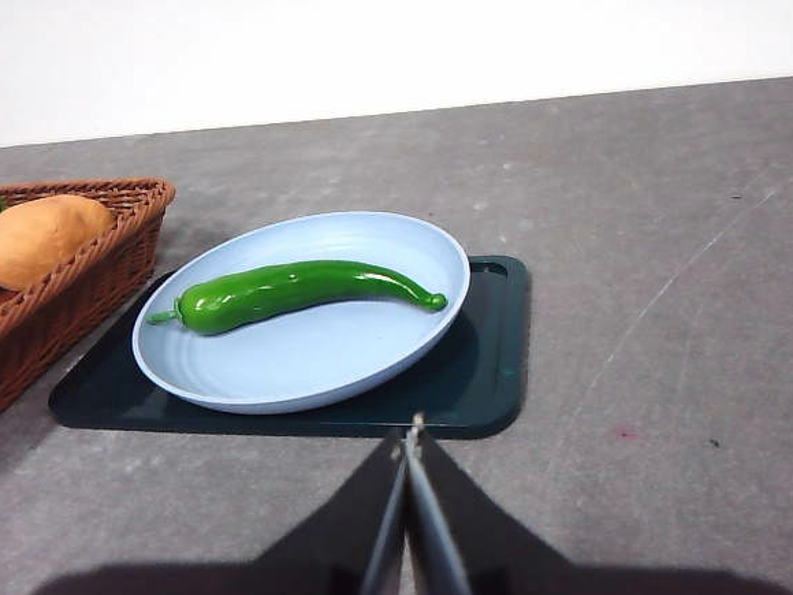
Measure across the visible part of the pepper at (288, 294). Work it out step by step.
Real span ≈ 14.1 cm
Edge pixels: (174, 306), (412, 281)
Span in pixels = √((412 − 174)² + (306 − 281)²) = 239 px
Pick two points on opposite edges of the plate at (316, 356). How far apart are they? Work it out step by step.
Real span ≈ 18.7 cm
Edge pixels: (141, 367), (466, 259)
Span in pixels = √((466 − 141)² + (367 − 259)²) = 342 px
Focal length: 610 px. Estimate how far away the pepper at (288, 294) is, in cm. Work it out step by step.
Distance from the camera = focal length × real span ÷ span in pixels = 610 × 14.1 ÷ 239 = 36.0 cm
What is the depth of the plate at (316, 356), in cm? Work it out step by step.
Distance from the camera = focal length × real span ÷ span in pixels = 610 × 18.7 ÷ 342 = 33.4 cm
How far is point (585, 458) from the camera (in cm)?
26.9
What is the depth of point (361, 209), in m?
0.52
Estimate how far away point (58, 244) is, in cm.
41.2
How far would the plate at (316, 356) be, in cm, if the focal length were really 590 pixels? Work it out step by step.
Distance from the camera = focal length × real span ÷ span in pixels = 590 × 18.7 ÷ 342 = 32.3 cm
